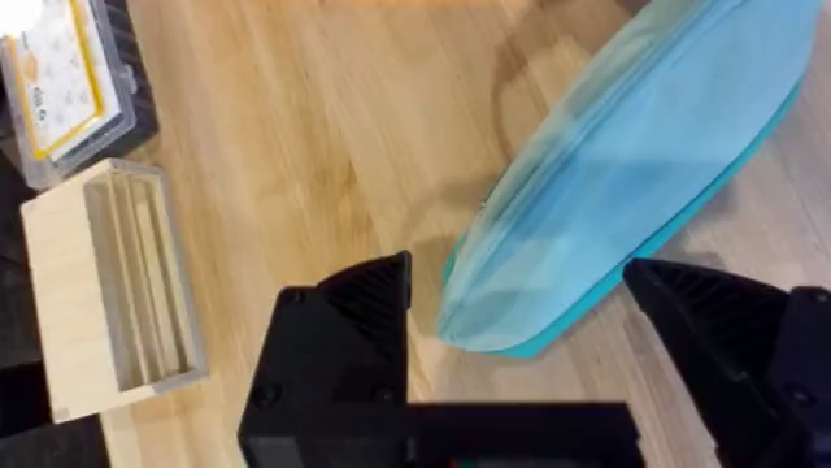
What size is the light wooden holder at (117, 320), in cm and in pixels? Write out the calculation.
Real span ≈ 18.5 cm
Edge pixels: (83, 171), (131, 401)
Span in the image = √((131 - 83)² + (401 - 171)²) = 235 px
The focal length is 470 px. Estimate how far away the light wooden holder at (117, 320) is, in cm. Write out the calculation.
Distance from the camera = focal length × real span / span in the image = 470 × 18.5 / 235 = 37.0 cm
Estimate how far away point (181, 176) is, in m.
0.41
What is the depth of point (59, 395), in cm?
36.3
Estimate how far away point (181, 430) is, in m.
0.39
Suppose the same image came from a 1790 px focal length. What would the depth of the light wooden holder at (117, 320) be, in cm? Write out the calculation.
Distance from the camera = focal length × real span / span in the image = 1790 × 18.5 / 235 = 140.9 cm
